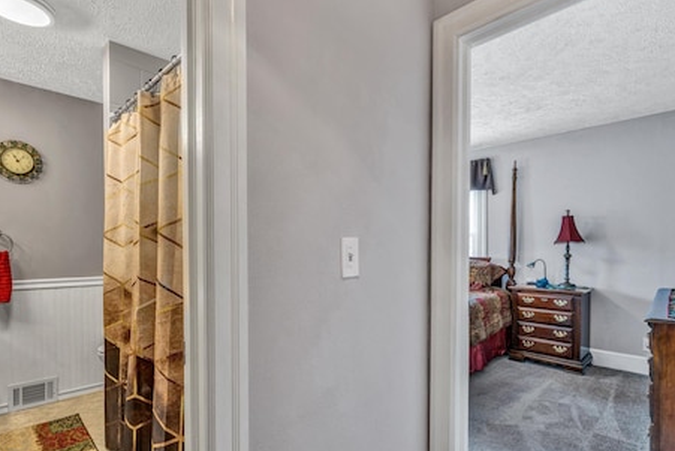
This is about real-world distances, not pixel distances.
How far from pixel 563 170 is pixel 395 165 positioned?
3545 millimetres

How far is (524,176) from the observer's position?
14.7 ft

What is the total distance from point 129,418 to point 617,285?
4.28 m

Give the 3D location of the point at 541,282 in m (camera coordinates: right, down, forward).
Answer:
(2.10, 0.61, 4.04)

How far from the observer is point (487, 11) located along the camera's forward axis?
4.75 feet

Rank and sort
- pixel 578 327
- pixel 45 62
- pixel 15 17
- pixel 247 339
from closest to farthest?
pixel 247 339 < pixel 15 17 < pixel 45 62 < pixel 578 327

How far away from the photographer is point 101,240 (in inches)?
120

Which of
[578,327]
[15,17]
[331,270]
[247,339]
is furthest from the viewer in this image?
[578,327]

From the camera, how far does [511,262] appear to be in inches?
177

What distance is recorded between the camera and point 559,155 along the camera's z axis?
4.25 m

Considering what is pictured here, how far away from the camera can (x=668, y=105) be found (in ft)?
11.5

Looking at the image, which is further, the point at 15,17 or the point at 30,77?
the point at 30,77

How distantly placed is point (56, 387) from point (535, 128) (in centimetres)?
487

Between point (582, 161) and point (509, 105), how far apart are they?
4.14 ft

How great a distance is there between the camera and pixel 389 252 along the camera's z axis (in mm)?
1377

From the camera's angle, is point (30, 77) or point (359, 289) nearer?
point (359, 289)

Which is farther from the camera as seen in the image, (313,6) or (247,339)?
(313,6)

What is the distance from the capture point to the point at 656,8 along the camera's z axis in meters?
2.11

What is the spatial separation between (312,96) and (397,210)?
1.70 feet

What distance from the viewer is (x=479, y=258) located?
4683mm

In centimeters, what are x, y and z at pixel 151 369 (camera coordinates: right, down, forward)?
(-85, 66, 163)

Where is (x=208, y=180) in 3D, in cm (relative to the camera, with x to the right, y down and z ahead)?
(-30, -10, 87)

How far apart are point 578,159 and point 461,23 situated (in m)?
3.28
